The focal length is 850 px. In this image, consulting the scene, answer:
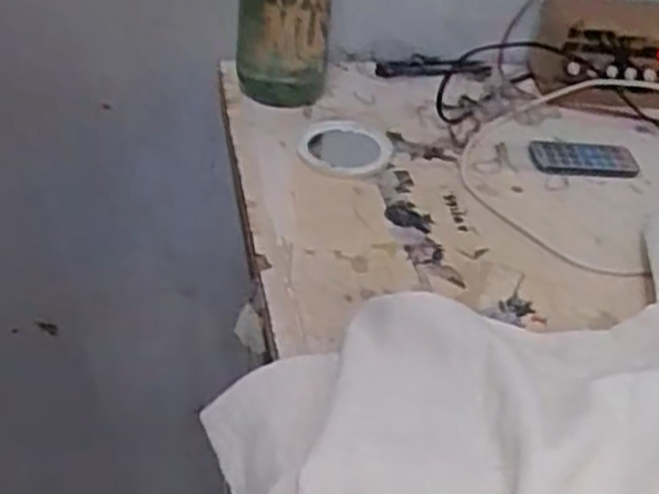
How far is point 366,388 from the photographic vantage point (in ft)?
1.309

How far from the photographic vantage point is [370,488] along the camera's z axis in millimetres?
359

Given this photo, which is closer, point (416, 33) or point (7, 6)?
point (7, 6)

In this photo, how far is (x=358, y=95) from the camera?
2.487 feet

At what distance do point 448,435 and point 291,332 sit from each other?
0.490 feet

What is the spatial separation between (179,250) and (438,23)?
0.371 meters

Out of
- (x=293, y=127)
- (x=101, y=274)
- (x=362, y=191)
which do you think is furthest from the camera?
(x=101, y=274)

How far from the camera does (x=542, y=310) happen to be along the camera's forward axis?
535 mm

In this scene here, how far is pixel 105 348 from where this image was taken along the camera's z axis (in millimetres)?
935

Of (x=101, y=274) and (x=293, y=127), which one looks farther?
(x=101, y=274)

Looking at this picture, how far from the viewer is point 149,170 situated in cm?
84.8

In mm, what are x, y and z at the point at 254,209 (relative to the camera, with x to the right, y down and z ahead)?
(-53, -26, 601)

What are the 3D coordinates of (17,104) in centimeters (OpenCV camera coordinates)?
(-29.3, -13.4, 81.6)

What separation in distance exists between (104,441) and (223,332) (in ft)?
0.690

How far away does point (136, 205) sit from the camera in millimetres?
866

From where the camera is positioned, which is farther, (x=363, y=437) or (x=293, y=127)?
(x=293, y=127)

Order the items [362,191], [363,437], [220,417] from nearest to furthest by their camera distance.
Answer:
[363,437], [220,417], [362,191]

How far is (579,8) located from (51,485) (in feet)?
2.656

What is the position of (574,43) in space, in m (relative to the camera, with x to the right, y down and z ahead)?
(0.222, -0.184, 0.759)

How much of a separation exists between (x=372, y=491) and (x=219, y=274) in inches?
22.06

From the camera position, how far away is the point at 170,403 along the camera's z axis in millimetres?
968

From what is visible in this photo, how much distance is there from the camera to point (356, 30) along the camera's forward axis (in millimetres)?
1016

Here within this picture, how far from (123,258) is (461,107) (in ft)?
1.268
